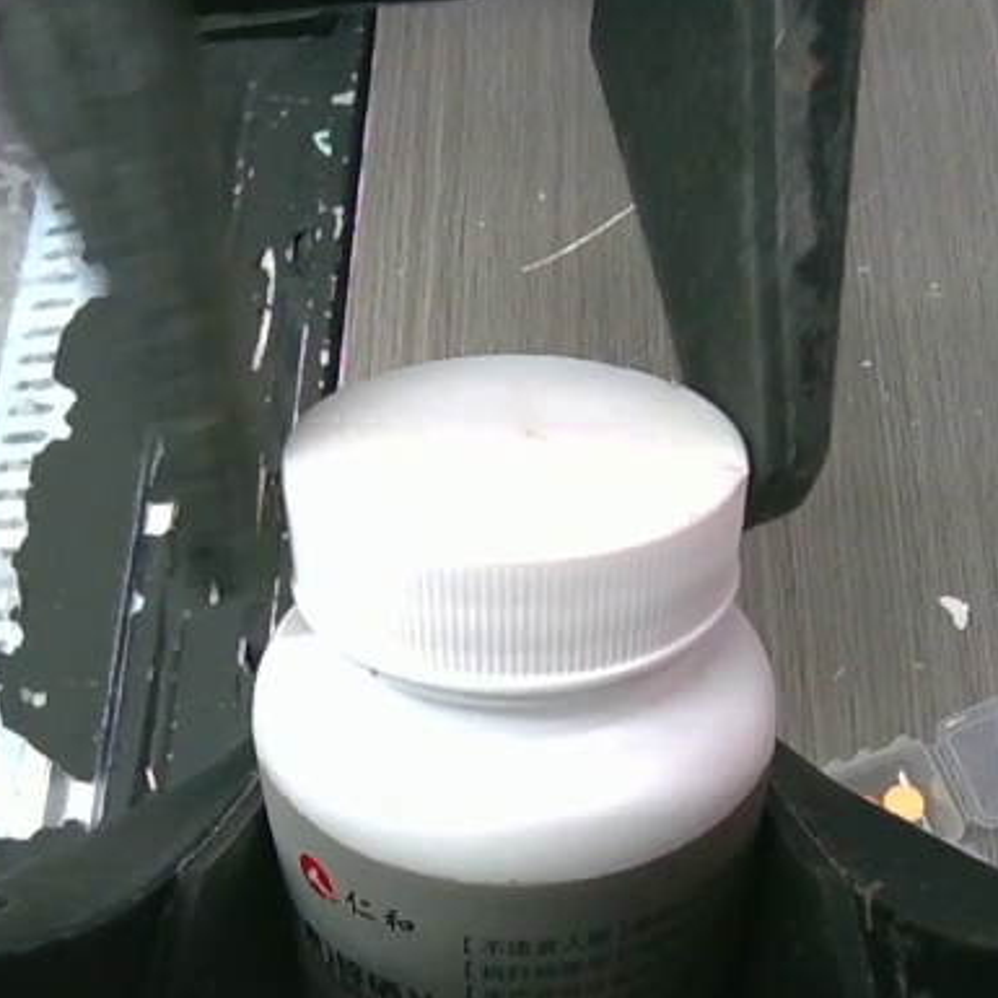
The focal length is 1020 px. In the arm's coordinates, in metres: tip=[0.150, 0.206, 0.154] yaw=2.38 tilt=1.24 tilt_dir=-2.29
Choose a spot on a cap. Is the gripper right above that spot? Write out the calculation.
Cap: at (514, 522)
Where the gripper would land: (518, 722)
Error right in the picture ≈ 0.010 m
Error up in the picture ≈ -0.002 m
Picture right, in the arm's axes = (cos(yaw), sin(yaw)) = (cos(2.38), sin(2.38)) = (-0.724, 0.690)
Picture up, in the arm's axes = (-sin(yaw), cos(yaw)) = (-0.690, -0.724)
Move = error right · picture right + error up · picture up = 0.010 · (-0.724, 0.690) + (-0.002) · (-0.690, -0.724) = (-0.006, 0.008) m
Target = tip + move = (0.150, 0.206) + (-0.006, 0.008) = (0.144, 0.214) m
Length of the move = √((-0.006)² + 0.008²) = 0.010 m
Lined up (within 0.02 m)? 0.010 < 0.02, so yes
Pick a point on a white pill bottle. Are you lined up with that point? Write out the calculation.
White pill bottle: at (514, 706)
Where the gripper would land: (518, 722)
Error right in the picture ≈ 0.009 m
Error up in the picture ≈ -0.015 m
Picture right, in the arm's axes = (cos(yaw), sin(yaw)) = (cos(2.38), sin(2.38)) = (-0.724, 0.690)
Picture up, in the arm's axes = (-sin(yaw), cos(yaw)) = (-0.690, -0.724)
Move = error right · picture right + error up · picture up = 0.009 · (-0.724, 0.690) + (-0.015) · (-0.690, -0.724) = (0.004, 0.017) m
Target = tip + move = (0.150, 0.206) + (0.004, 0.017) = (0.154, 0.223) m
Length of the move = √(0.004² + 0.017²) = 0.017 m
Lined up (within 0.02 m)? 0.017 < 0.02, so yes
